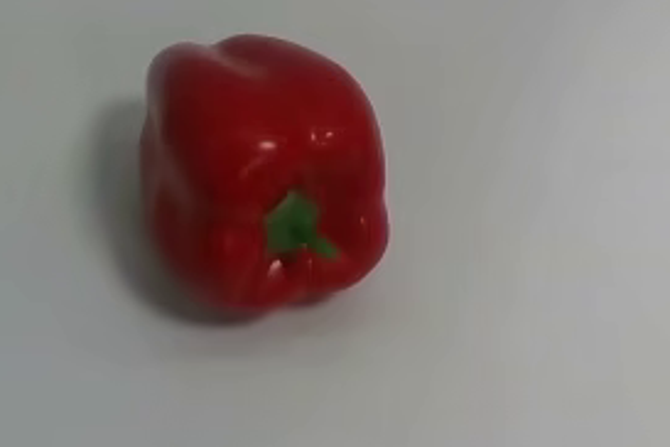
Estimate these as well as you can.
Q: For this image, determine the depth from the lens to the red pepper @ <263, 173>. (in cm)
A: It's roughly 42.0 cm from the lens.
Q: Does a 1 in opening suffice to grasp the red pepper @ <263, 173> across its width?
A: no
